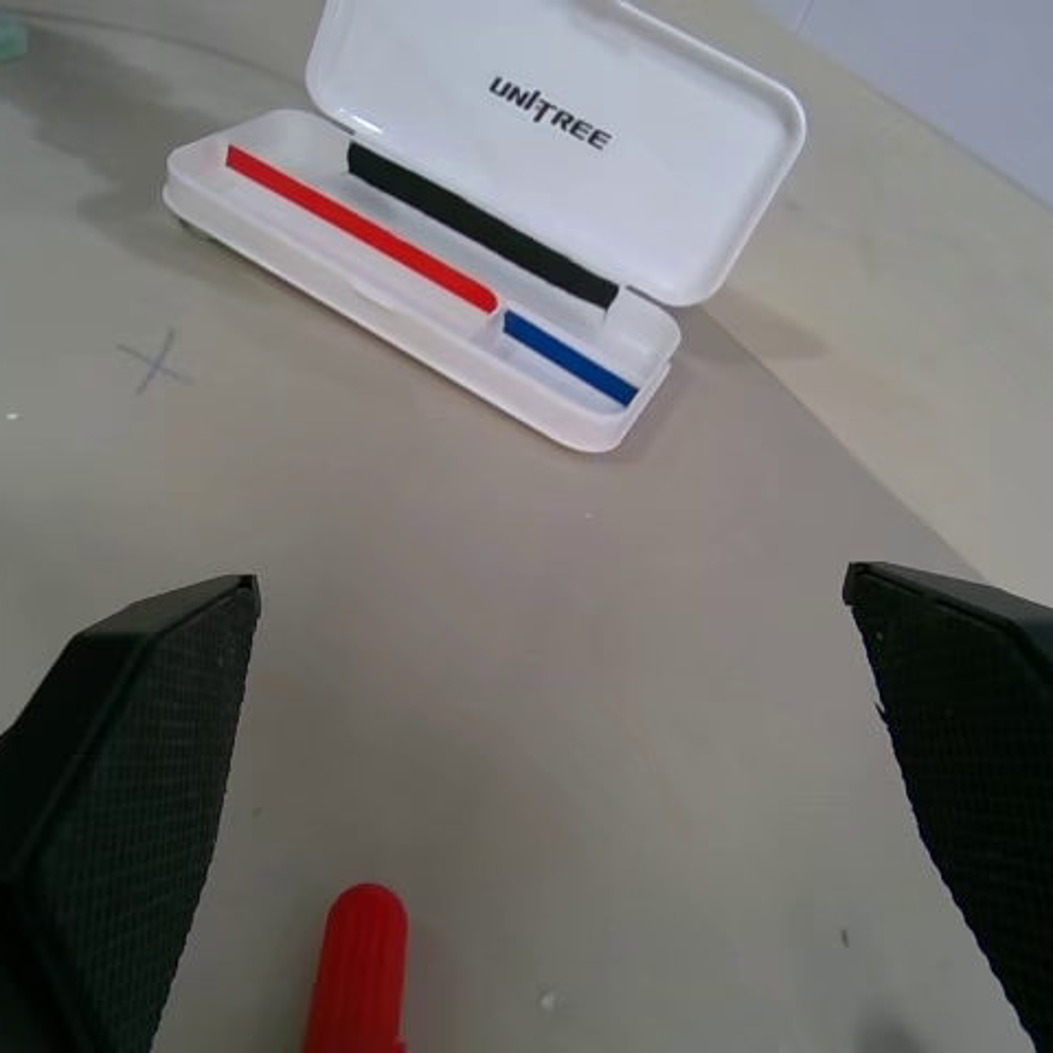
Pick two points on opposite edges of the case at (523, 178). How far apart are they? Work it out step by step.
Real size ≈ 17.4 cm
Edges: (310, 52), (714, 291)
Size in the image = √((714 - 310)² + (291 - 52)²) = 469 px
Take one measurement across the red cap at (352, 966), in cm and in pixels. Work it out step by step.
Real size ≈ 1.6 cm
Edges: (316, 966), (404, 968)
Size in the image = √((404 - 316)² + (968 - 966)²) = 88 px
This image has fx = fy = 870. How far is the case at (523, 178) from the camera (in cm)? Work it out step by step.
Distance = focal length × real size / size in the image = 870 × 17.4 / 469 = 32.3 cm
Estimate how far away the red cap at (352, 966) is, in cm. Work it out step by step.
Distance = focal length × real size / size in the image = 870 × 1.6 / 88 = 15.8 cm
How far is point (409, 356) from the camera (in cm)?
29.8
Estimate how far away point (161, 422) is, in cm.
24.7
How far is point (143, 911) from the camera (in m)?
0.068
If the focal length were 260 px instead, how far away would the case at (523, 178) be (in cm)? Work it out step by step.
Distance = focal length × real size / size in the image = 260 × 17.4 / 469 = 9.6 cm
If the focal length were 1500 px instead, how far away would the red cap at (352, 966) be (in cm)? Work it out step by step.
Distance = focal length × real size / size in the image = 1500 × 1.6 / 88 = 27.3 cm
